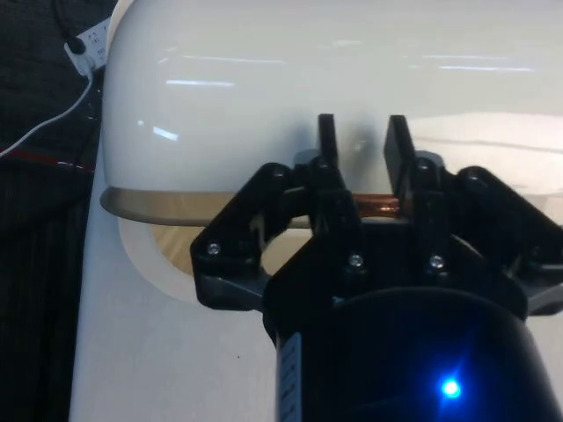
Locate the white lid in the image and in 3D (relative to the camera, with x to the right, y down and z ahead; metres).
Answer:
[265, 79], at (-0.009, -0.073, 0.279)

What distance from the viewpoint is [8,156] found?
134.2 cm

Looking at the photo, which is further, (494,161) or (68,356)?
(68,356)

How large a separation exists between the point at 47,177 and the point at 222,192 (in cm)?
121.1

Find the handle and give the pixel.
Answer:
(377, 204)

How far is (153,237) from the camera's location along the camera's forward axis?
1.379 feet

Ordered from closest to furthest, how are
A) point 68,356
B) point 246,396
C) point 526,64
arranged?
point 526,64, point 246,396, point 68,356

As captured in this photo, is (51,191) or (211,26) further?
(51,191)

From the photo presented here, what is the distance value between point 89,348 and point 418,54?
1.639 feet

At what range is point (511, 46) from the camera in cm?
27.5

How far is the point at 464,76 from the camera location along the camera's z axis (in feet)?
0.90

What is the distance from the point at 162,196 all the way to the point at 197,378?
384 mm

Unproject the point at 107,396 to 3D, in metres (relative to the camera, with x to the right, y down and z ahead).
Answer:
(-0.203, 0.204, 0.624)

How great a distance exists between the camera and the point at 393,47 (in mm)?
275

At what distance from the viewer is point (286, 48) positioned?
27.8 cm

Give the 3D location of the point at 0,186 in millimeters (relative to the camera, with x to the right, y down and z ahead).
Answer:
(-713, -85, 1361)

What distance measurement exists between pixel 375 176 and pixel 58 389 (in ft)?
4.52

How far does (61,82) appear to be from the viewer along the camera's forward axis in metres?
1.30

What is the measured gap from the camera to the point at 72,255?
52.34 inches
